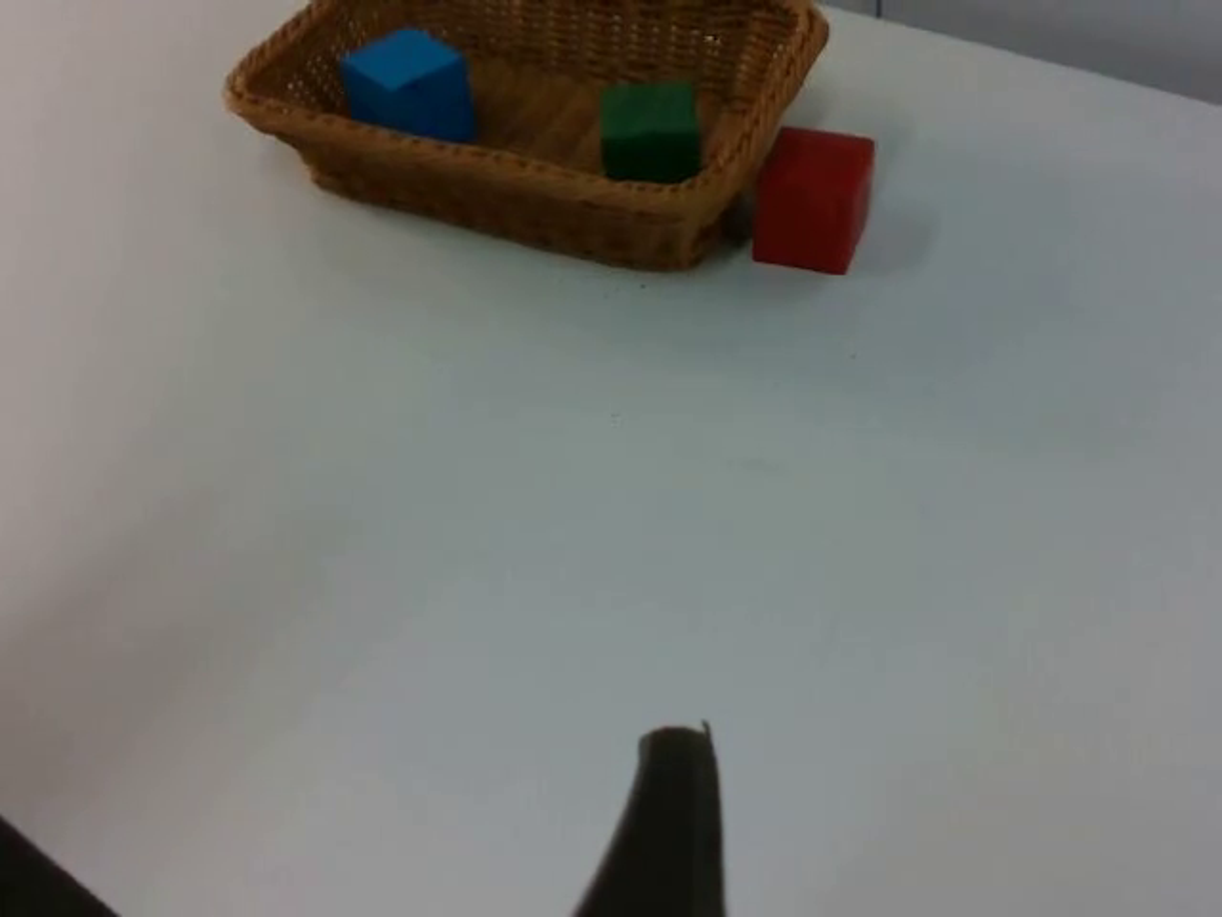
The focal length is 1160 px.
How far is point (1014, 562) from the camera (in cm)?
47.1
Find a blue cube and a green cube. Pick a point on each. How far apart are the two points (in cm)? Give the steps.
Blue cube: pixel (405, 81), depth: about 62.1 cm
Green cube: pixel (652, 125), depth: about 57.4 cm
Offset across the image: about 13.4 cm
Depth offset = 62.1 - 57.4 = 4.7 cm
Total distance = sqrt(offset across the image^2 + depth offset^2) = sqrt(13.4^2 + 4.7^2) = 14.2 cm
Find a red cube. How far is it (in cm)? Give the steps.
Location: (812, 191)
Edges: (803, 266), (821, 133)
Size in the image = sqrt((821 - 803)^2 + (266 - 133)^2) = 134 px
Physical size: about 6.5 cm
Depth = focal length * physical size / size in the image = 1160 * 6.5 / 134 = 56.3 cm
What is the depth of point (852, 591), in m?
0.468
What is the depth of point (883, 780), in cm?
41.5
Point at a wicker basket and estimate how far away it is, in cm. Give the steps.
Location: (527, 182)
Edges: (272, 134), (772, 134)
Size in the image = 772 - 272 = 500 px
Physical size: about 25.9 cm
Depth = focal length * physical size / size in the image = 1160 * 25.9 / 500 = 60.1 cm
